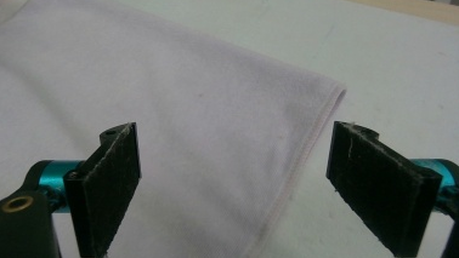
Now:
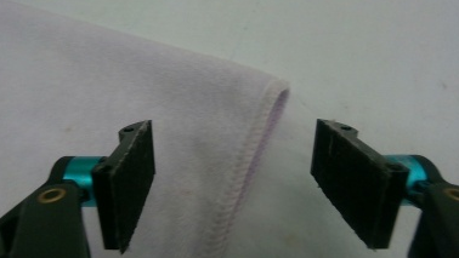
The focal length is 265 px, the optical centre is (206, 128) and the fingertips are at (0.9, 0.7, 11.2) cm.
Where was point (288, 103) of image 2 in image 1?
[342, 102]
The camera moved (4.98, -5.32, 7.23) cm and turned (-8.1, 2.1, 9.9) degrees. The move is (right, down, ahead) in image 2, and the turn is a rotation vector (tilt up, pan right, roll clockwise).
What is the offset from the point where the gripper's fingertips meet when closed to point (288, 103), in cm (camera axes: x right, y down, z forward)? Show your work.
In image 1: (342, 102)
Lens distortion: small
With the camera's turn undone = (342, 102) rotated by (8.1, -2.1, -9.9) degrees = (324, 42)
Disparity in y = 42 - 103 = -61 px
Pixels from centre = 42 - 128 = -86 px
Depth = (focal length · move down - pixels from centre · move ahead) / disparity = (265 · (-5.32) - (-86) · 7.23) / (-61) = (-1409.8 - (-621.78)) / (-61) = -788.02 / (-61) = 12.9 cm
Right of the camera = (x - centre x) · depth / focal length = (288 - 206) · 12.9 / 265 = 4.0 cm
Down from the camera = (y - centre y) · depth / focal length = (103 - 128) · 12.9 / 265 = -1.2 cm
From the fingertips = (right, down, depth) - fingertips = (4.0, -1.2, 12.9) - (0.9, 0.7, 11.2) = (3.1, -1.9, 1.7) cm
Between the fingers? no
